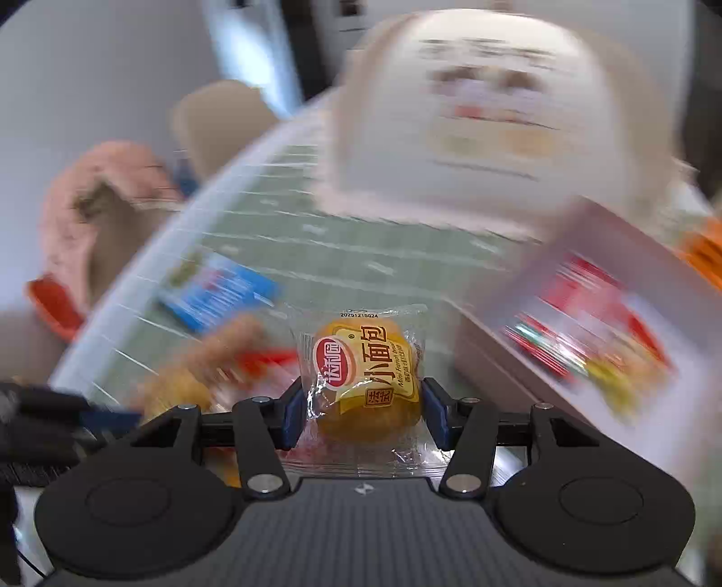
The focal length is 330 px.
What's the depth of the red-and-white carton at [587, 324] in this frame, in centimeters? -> 24.5 centimeters from the camera.
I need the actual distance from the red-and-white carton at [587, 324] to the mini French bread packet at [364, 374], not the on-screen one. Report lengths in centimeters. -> approx 22.9 centimeters
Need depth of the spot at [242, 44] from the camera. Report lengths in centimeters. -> Depth: 205.3 centimeters.
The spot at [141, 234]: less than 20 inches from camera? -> No
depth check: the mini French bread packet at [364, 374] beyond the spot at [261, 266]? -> No
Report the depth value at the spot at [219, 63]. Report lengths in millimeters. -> It's roughly 1932 millimeters from the lens.
